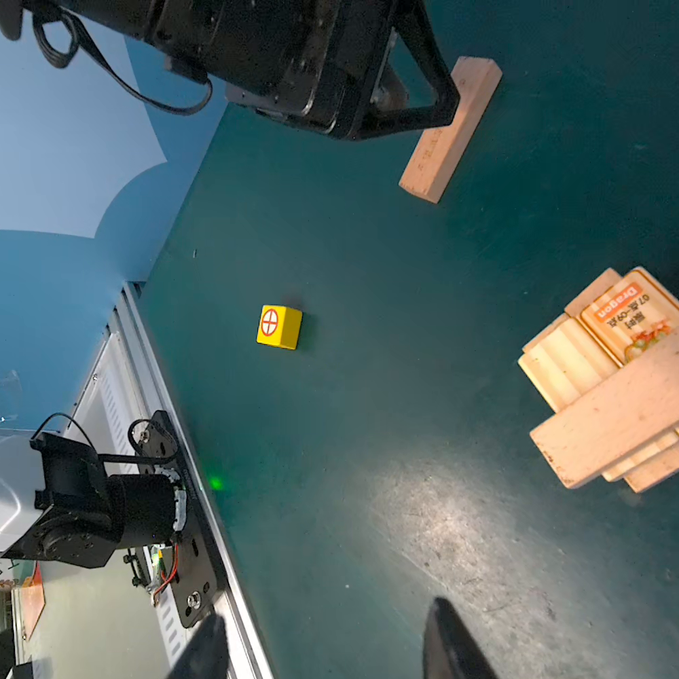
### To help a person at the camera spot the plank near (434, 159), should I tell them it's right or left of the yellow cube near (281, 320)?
right

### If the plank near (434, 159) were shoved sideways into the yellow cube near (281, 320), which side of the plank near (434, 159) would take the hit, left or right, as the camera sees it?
left

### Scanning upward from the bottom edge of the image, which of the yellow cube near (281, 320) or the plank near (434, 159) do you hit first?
the yellow cube

